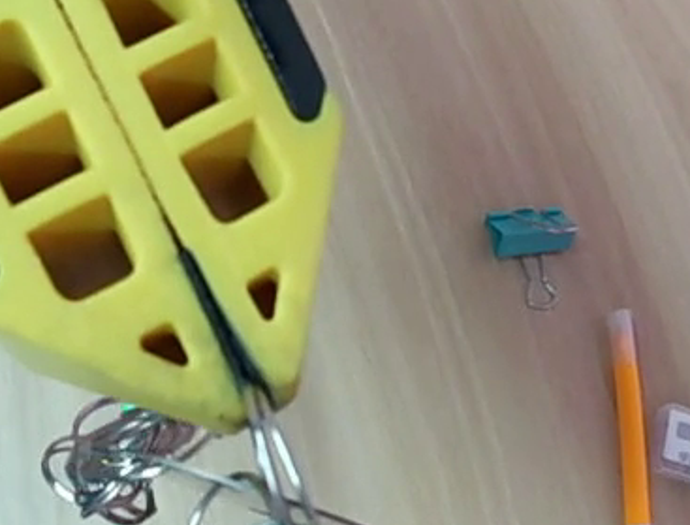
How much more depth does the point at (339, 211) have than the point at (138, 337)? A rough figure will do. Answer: Depth difference is 38 cm.
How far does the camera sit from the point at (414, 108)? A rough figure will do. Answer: That's 50 cm.
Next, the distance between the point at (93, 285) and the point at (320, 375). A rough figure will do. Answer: About 34 cm apart.
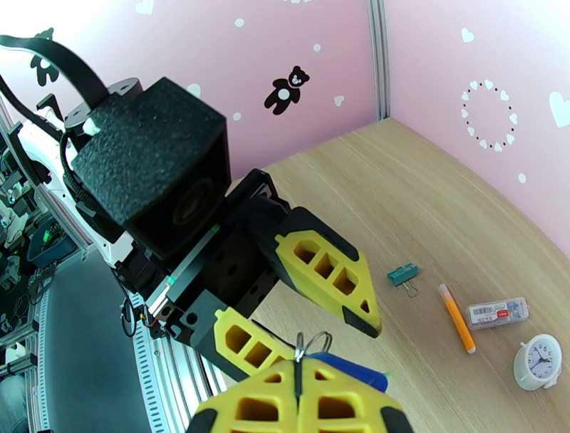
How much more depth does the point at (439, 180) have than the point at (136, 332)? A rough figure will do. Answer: Depth difference is 14 cm.
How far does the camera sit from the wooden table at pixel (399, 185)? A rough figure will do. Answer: That's 66 cm.
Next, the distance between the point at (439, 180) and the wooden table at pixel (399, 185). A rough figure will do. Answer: About 11 cm apart.
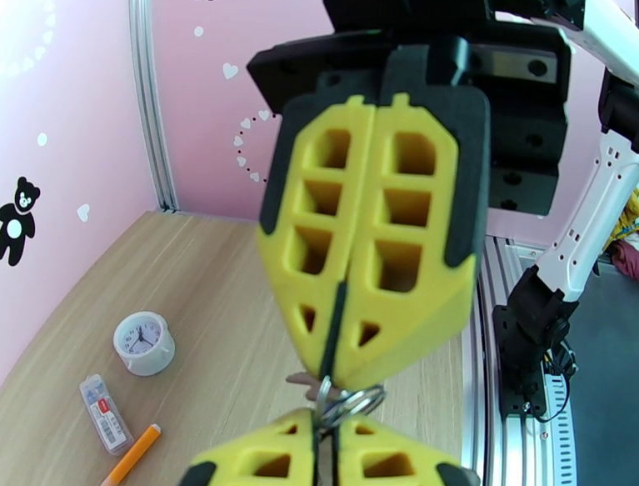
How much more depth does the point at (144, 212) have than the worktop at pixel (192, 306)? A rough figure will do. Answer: Depth difference is 24 cm.
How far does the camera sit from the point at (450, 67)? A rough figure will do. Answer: That's 7 cm.
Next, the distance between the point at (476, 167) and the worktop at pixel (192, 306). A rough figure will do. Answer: About 53 cm apart.
